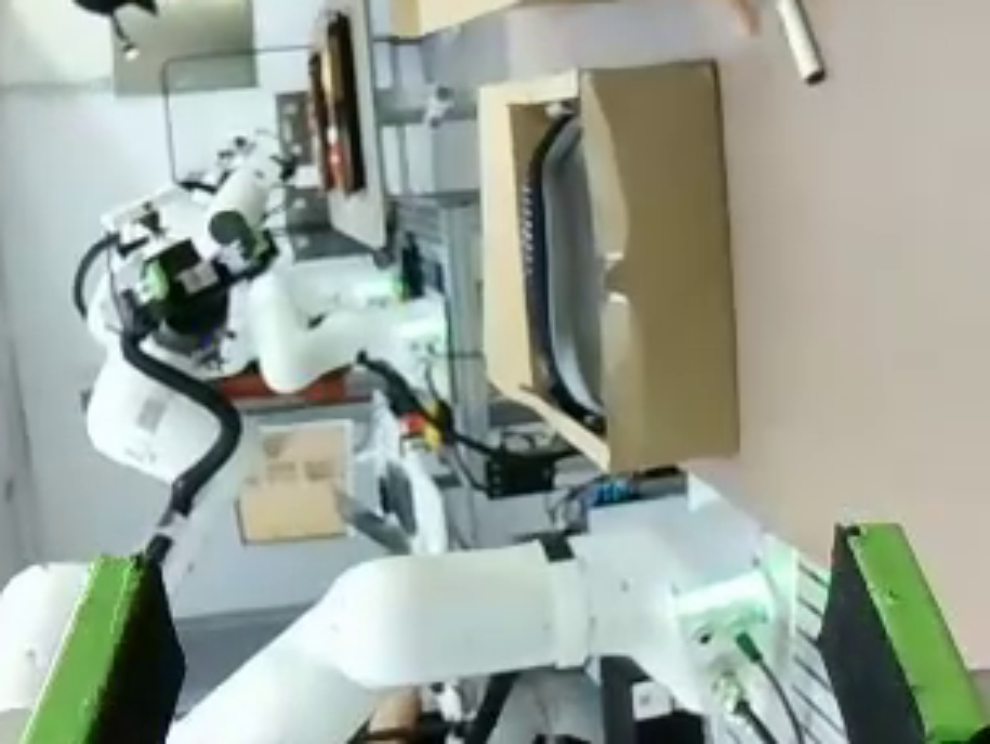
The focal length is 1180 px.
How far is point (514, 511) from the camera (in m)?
2.756
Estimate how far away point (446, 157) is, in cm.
323.4
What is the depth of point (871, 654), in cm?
11.6
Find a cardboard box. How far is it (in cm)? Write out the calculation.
Location: (654, 121)
Edge pixels: (594, 72), (616, 468)
Apparent span = sqrt((616 - 594)**2 + (468 - 72)**2) = 397 px
Physical span ~ 23.3 cm
Distance = focal length * physical span / apparent span = 1180 * 23.3 / 397 = 69.3 cm
